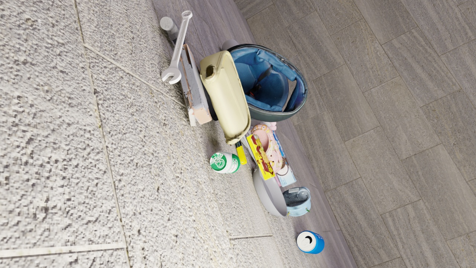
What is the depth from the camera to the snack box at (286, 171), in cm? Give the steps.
Edge pixels: (272, 132), (295, 182)
Real size across the view ≈ 21.6 cm
Size in the image = sqrt((295 - 272)^2 + (182 - 132)^2) = 55 px
Focal length ≈ 340 px
Depth = focal length * real size / size in the image = 340 * 21.6 / 55 = 133.5 cm
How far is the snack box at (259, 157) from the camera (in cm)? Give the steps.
Edge pixels: (250, 134), (270, 178)
Real size across the view ≈ 15.4 cm
Size in the image = sqrt((270 - 250)^2 + (178 - 134)^2) = 48 px
Depth = focal length * real size / size in the image = 340 * 15.4 / 48 = 109.1 cm
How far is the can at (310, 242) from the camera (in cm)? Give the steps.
Edge pixels: (296, 242), (324, 242)
Real size across the view ≈ 10.6 cm
Size in the image = 324 - 296 = 28 px
Depth = focal length * real size / size in the image = 340 * 10.6 / 28 = 128.7 cm
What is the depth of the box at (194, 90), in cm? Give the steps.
Edge pixels: (184, 43), (203, 124)
Real size across the view ≈ 20.4 cm
Size in the image = sqrt((203 - 184)^2 + (124 - 43)^2) = 83 px
Depth = focal length * real size / size in the image = 340 * 20.4 / 83 = 83.6 cm
